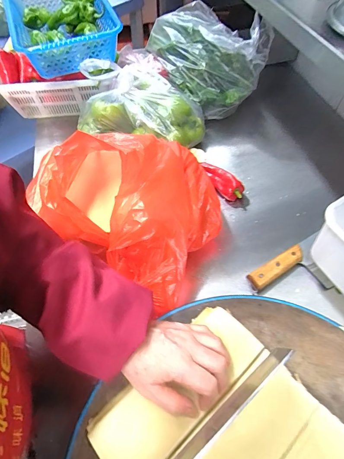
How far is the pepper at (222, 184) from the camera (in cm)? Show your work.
Endpoints: (201, 163), (241, 199)
Actual size ≈ 10.8 cm
Size in the image = √((241 - 201)² + (199 - 163)²) = 54 px
Focal length ≈ 280 px
Distance from the camera = focal length · actual size / size in the image = 280 · 10.8 / 54 = 56.0 cm
